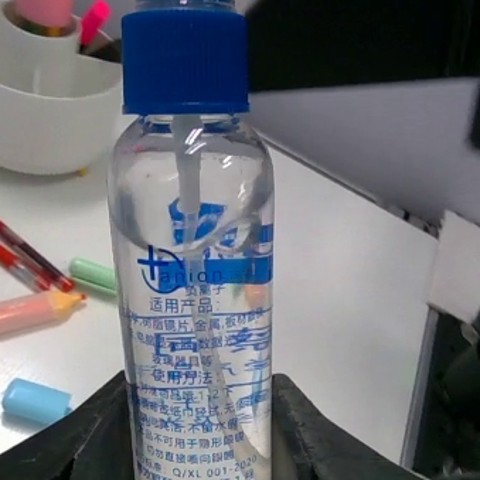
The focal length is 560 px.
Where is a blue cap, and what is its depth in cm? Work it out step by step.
Location: (34, 402)
Opposite edges: (31, 421), (42, 385)
Size in pixels = sqrt((42 - 31)**2 + (421 - 385)**2) = 38 px
Physical size ~ 2.4 cm
Depth = focal length * physical size / size in pixels = 560 * 2.4 / 38 = 35.4 cm
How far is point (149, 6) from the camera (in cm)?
9.4
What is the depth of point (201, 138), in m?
0.095
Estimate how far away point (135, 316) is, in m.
0.106
